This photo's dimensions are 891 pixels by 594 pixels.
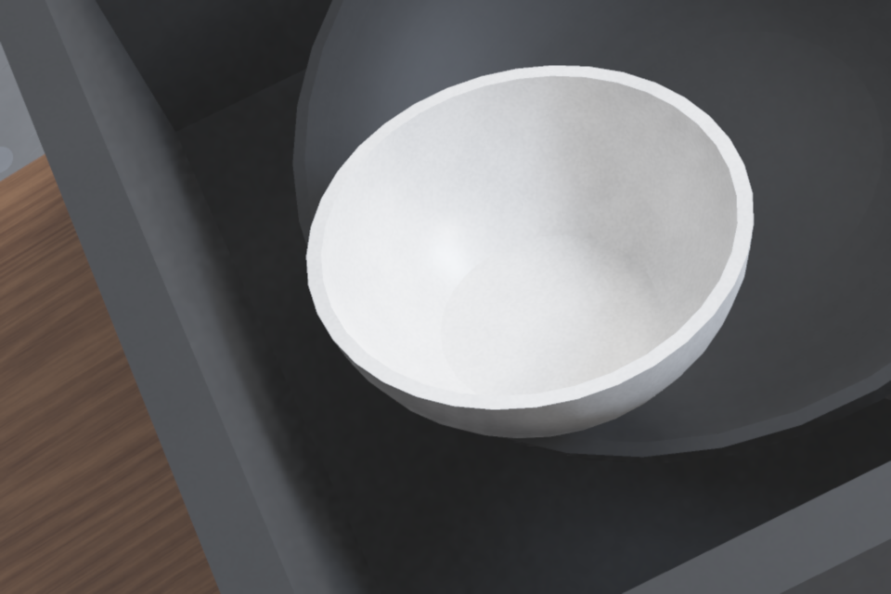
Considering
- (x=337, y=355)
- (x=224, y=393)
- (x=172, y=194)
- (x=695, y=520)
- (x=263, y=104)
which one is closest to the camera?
(x=224, y=393)

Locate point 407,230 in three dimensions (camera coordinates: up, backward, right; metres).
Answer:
(0.014, -0.413, -0.008)

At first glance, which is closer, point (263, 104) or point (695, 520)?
point (695, 520)

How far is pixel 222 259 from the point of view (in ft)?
1.643

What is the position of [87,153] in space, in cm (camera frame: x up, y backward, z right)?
(2.7, -35.7, -6.7)

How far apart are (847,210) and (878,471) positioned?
138mm

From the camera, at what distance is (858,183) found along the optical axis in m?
0.432

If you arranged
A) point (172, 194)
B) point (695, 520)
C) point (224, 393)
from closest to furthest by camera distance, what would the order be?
point (224, 393), point (172, 194), point (695, 520)

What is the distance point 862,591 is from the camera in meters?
0.315

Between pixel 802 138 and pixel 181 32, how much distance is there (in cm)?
17.8

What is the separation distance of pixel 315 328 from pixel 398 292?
0.386 ft

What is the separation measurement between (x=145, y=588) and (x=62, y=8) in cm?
17.0

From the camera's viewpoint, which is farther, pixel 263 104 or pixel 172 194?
pixel 263 104

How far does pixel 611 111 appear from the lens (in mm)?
407

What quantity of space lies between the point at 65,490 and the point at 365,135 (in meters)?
0.138

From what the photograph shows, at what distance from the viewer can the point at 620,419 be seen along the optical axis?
41.2 centimetres

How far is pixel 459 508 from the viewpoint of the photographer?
1.613 feet

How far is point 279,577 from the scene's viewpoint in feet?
1.027

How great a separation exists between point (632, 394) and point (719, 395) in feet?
0.196

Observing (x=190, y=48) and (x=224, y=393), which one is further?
(x=190, y=48)

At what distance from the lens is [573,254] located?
41.4cm

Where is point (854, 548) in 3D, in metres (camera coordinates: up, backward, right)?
(-0.039, -0.297, 0.063)

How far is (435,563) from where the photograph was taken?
1.595 feet
